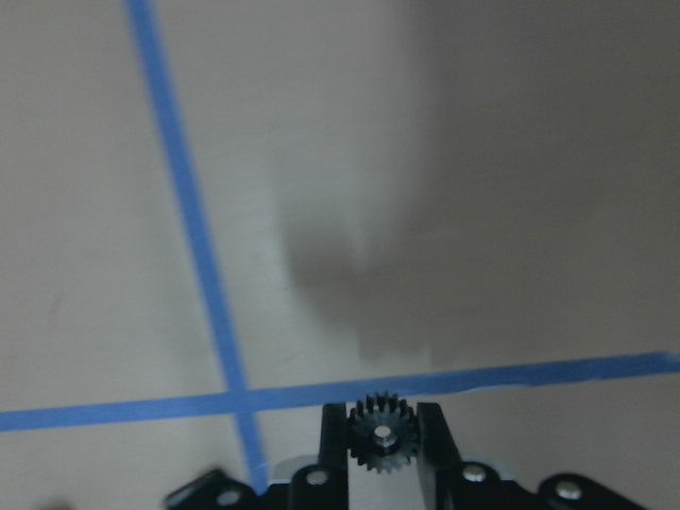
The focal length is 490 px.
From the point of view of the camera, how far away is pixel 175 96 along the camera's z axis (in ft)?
0.61

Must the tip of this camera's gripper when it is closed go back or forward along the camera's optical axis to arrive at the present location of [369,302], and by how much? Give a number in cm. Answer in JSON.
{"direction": "forward", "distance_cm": 4.0}

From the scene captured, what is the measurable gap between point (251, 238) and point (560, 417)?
5.81 inches

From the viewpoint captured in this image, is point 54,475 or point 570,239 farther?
point 54,475

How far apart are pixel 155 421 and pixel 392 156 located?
0.15 meters

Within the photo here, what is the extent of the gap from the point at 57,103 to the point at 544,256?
0.20m

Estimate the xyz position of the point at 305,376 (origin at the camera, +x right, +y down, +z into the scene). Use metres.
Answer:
(-0.016, 0.051, 0.209)

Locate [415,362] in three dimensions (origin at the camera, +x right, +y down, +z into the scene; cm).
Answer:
(3.0, 4.4, 20.4)

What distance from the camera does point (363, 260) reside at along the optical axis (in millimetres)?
196

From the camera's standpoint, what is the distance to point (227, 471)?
22.0cm

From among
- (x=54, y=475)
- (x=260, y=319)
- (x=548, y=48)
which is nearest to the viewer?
(x=548, y=48)

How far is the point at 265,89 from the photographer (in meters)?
0.18

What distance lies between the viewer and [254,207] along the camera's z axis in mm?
195

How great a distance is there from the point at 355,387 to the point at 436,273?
0.194 feet

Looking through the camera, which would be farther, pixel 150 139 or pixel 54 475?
pixel 54 475

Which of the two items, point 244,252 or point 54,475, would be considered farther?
point 54,475

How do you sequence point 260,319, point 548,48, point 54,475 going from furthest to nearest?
point 54,475
point 260,319
point 548,48

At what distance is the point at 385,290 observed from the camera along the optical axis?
7.81 inches

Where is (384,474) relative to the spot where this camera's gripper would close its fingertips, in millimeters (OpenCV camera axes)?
(5, 36, 51)

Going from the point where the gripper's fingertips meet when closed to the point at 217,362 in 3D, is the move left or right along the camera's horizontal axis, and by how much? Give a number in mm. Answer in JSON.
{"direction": "left", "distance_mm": 66}

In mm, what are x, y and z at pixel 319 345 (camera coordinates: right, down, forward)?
(-10, 37, 205)

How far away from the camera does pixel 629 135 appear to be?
18.0cm

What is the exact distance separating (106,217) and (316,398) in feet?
0.38

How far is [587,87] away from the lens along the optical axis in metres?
0.18

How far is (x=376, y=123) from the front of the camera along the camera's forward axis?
18.5 centimetres

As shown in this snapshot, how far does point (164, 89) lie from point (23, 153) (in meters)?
0.06

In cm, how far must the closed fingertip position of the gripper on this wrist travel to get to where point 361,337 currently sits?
5.0
